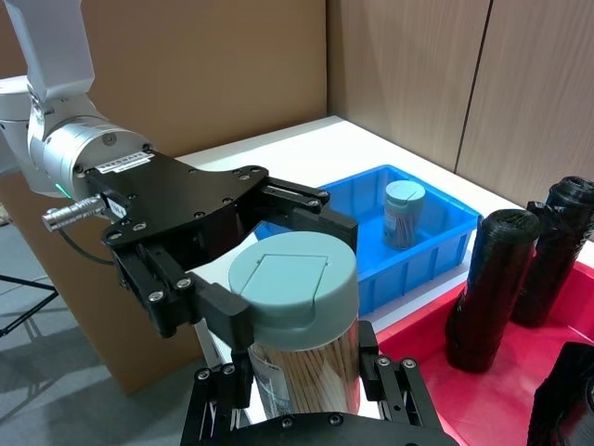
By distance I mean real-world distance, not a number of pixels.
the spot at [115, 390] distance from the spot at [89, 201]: 106.8 cm.
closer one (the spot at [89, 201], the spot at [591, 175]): The spot at [89, 201].
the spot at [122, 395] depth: 102.9 cm.
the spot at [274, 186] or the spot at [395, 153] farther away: The spot at [395, 153].
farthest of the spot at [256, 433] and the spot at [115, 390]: The spot at [115, 390].
